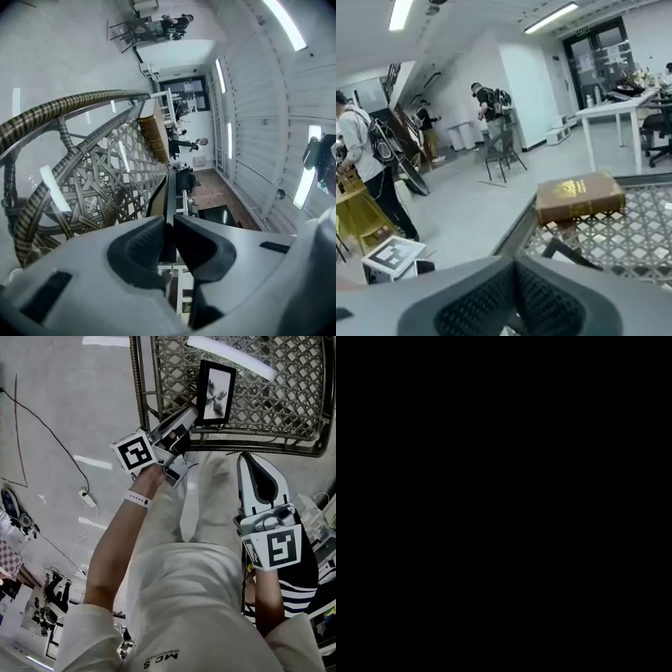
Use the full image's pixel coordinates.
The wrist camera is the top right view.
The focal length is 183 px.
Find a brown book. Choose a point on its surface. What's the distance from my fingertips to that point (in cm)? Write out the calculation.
Where the fingertips would meet: pixel (501, 251), depth: about 10.7 cm
Brown book: pixel (580, 199), depth: about 43.4 cm
Forward = object depth - fingertip depth = 43.4 - 10.7 = 32.7 cm
Right of the fingertips: about 17.2 cm
Down from the fingertips: about 3.1 cm
Total distance = sqrt(forward^2 + right^2 + down^2) = sqrt(32.7^2 + 17.2^2 + 3.1^2) = 37.1 cm
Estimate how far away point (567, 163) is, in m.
2.67
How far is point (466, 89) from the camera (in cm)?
454.7
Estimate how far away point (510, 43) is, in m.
3.55
